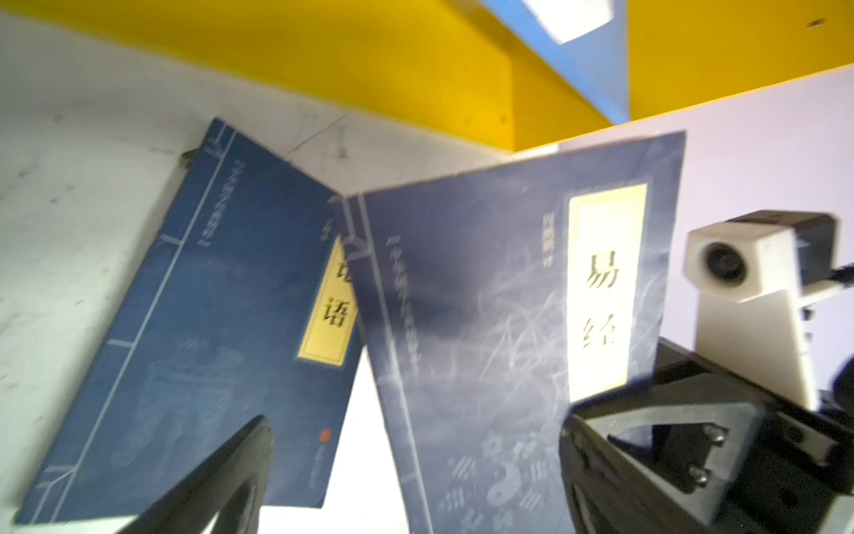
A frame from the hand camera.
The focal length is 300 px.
**Scanning the photo from its right edge to its left, does the centre come after or before the navy book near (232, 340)? Return JSON.**
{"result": "before"}

**Which thirds line could the navy book reach without crossing the centre of the frame: left or right? Return JSON.**
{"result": "left"}

